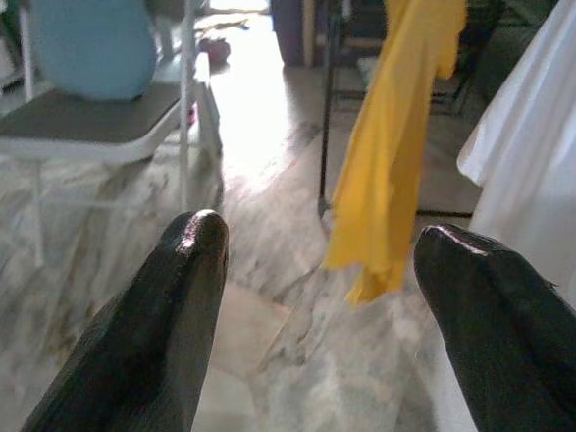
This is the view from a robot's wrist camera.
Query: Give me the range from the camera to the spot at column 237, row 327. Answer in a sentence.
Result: From where the picture was taken, the spot at column 237, row 327 is about 36.3 inches away.
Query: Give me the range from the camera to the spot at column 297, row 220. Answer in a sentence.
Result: From where the picture was taken, the spot at column 297, row 220 is about 47.1 inches away.
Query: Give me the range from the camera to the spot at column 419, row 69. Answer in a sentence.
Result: From where the picture was taken, the spot at column 419, row 69 is about 21.6 inches away.
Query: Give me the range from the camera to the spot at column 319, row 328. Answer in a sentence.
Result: From where the picture was taken, the spot at column 319, row 328 is about 36.5 inches away.
